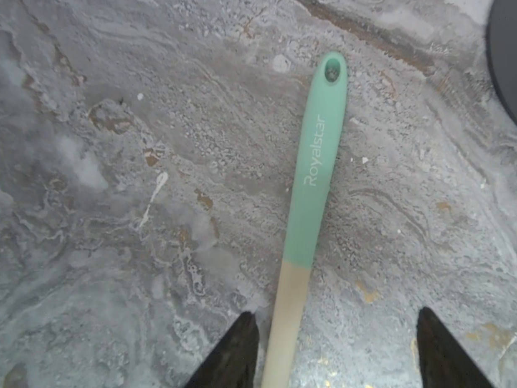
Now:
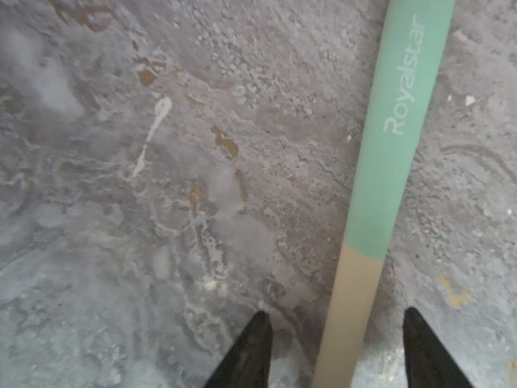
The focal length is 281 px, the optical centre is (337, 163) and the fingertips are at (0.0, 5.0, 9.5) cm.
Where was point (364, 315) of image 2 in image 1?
[299, 310]
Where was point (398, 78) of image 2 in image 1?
[311, 152]
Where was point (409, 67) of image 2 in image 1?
[317, 144]
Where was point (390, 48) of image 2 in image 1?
[306, 133]
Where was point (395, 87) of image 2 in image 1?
[309, 157]
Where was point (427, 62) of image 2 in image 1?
[328, 141]
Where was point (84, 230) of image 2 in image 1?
[103, 267]
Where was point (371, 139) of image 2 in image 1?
[296, 189]
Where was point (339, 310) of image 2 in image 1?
[281, 306]
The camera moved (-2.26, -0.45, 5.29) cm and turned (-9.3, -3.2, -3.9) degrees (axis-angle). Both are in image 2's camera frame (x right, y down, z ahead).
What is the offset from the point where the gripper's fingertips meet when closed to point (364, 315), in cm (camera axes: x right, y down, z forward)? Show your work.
In image 1: (299, 310)
Lens distortion: small
With the camera's turn undone = (299, 310) rotated by (9.3, 3.2, 3.9) degrees = (309, 253)
Shift in y = 253 − 315 = -62 px
Pixels from centre = 253 − 163 = 90 px
Depth = (focal length × move down − pixels from centre × move ahead) / shift = (281 × (-0.45) − 90 × 5.29) / (-62) = (-126.45 − 476.1) / (-62) = -602.55 / (-62) = 9.7 cm
Right of the camera ≈ 0.9 cm
Down from the camera ≈ 4.9 cm
Offset = (right, down, depth) − fingertips = (0.9, 4.9, 9.7) − (0.0, 5.0, 9.5) = (0.9, -0.1, 0.2) cm
Between the fingers? yes
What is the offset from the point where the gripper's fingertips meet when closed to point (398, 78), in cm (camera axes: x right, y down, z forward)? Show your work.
In image 1: (311, 152)
Lens distortion: small
With the camera's turn undone = (311, 152) rotated by (9.3, 3.2, 3.9) degrees = (329, 105)
Shift in x = 329 − 398 = -69 px
Pixels from centre = 329 − 337 = -8 px
Depth = (focal length × move right − pixels from centre × move ahead) / shift = (281 × (-2.26) − (-8) × 5.29) / (-69) = (-635.06 − (-42.32)) / (-69) = -592.74 / (-69) = 8.6 cm
Right of the camera ≈ 1.8 cm
Down from the camera ≈ -2.4 cm
Offset = (right, down, depth) − fingertips = (1.8, -2.4, 8.6) − (0.0, 5.0, 9.5) = (1.8, -7.4, -0.9) cm
Between the fingers? no
